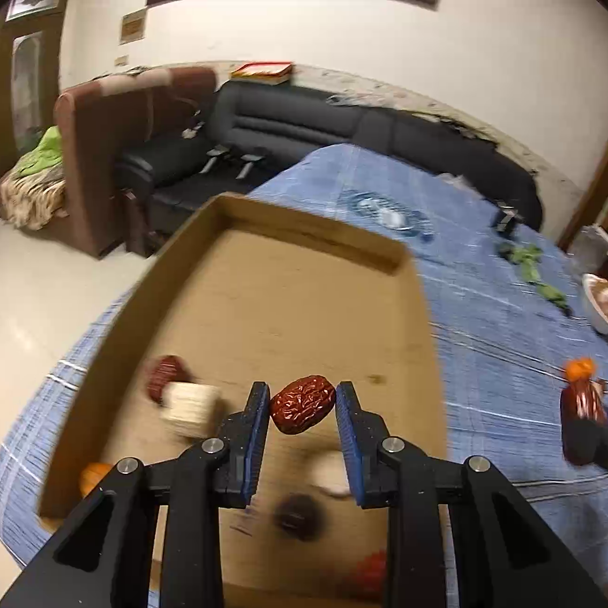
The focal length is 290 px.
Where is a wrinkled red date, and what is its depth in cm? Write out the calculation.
Location: (302, 405)
Opposite edges: (274, 423), (332, 384)
Span in pixels = √((332 - 274)² + (423 - 384)²) = 70 px
Actual span ≈ 2.9 cm
Distance from the camera = focal length × actual span / span in pixels = 290 × 2.9 / 70 = 12.0 cm
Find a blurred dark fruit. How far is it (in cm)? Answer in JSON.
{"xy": [300, 512], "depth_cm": 11.9}
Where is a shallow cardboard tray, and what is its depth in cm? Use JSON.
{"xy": [305, 225], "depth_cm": 27.5}
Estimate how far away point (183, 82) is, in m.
1.050
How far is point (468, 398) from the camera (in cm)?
21.2
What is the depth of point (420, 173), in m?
0.603
